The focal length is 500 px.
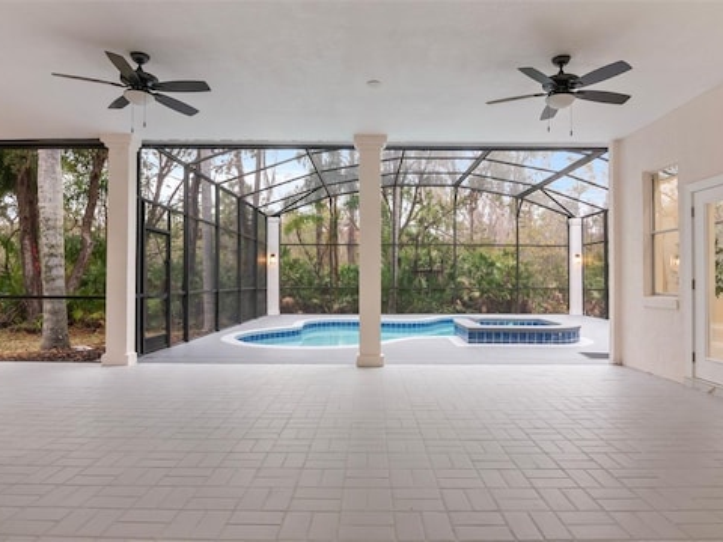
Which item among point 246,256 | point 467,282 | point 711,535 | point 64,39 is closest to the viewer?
point 711,535

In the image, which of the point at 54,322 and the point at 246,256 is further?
the point at 246,256

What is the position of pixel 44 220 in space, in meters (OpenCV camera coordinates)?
(-4.88, -0.78, 7.70)

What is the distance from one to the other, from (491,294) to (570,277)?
217 cm

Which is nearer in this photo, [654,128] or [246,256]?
[654,128]

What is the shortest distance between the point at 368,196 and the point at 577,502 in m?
4.44

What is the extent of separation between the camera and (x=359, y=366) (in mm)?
6204

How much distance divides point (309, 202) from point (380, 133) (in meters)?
7.34

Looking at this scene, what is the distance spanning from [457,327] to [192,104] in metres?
7.37

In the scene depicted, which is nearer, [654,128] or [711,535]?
[711,535]

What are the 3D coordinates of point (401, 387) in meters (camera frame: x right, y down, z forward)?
(0.41, 1.19, 5.09)

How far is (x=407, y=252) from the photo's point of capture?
13617 millimetres

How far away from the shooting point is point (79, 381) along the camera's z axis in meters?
5.44

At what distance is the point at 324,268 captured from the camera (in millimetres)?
13538

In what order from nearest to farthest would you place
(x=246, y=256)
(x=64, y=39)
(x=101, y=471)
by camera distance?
(x=101, y=471) → (x=64, y=39) → (x=246, y=256)

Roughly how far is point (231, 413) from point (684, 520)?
3.19 m

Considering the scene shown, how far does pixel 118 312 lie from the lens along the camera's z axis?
6375 mm

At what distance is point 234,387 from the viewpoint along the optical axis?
511 cm

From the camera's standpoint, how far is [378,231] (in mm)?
6284

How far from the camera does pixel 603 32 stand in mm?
3678

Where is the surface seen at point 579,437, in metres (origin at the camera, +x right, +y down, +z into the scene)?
(1.56, 1.19, 3.56)

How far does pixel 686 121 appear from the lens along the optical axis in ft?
17.0

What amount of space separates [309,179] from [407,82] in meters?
6.58
